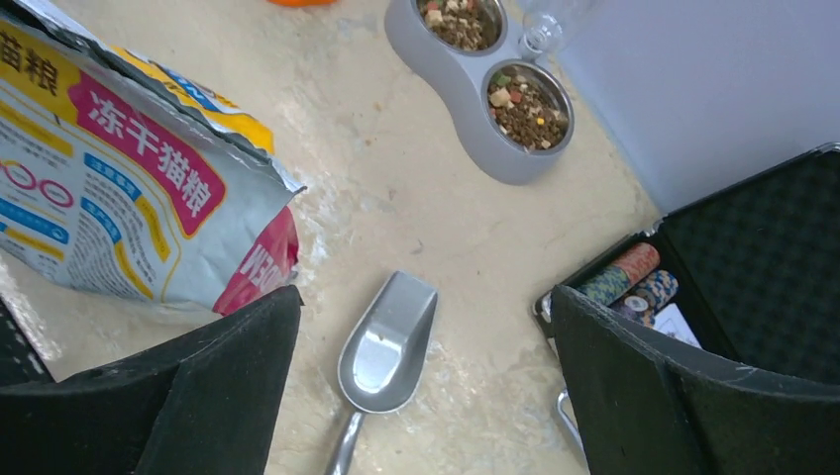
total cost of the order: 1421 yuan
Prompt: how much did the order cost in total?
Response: the order cost 1421 yuan in total.

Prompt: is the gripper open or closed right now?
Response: it's open, with a wide gap between the two dark fingers.

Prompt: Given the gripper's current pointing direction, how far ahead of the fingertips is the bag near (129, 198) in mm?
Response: The remaining forward travel before the fingers are even with the bag near (129, 198) is 80 millimeters.

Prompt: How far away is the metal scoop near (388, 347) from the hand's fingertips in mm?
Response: Measured from the fingertips, the metal scoop near (388, 347) is 314 millimeters away.

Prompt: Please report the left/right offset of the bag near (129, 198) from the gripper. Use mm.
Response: With respect to the gripper tips, the lateral displacement of the bag near (129, 198) is 147 millimeters to the left.

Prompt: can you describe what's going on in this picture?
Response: a gripper with two dark fingers is over a pale, mottled surface with a scoop lying between them. there's a colorful bag with chinese writing on the left and a grey double bowl with bits of dry food near the top. on the right, an open black case holds some patterned round things.

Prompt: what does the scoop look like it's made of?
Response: shiny silver metal

